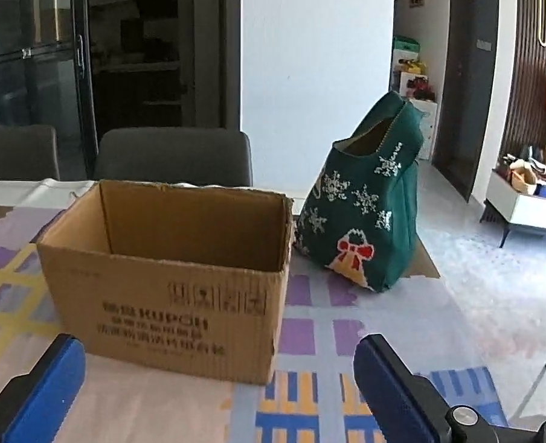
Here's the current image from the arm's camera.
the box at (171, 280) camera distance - 29.1 cm.
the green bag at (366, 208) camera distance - 46.7 cm.
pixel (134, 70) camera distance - 321.1 cm.
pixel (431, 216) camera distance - 243.8 cm.
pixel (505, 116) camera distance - 211.7 cm.
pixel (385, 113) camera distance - 47.1 cm.
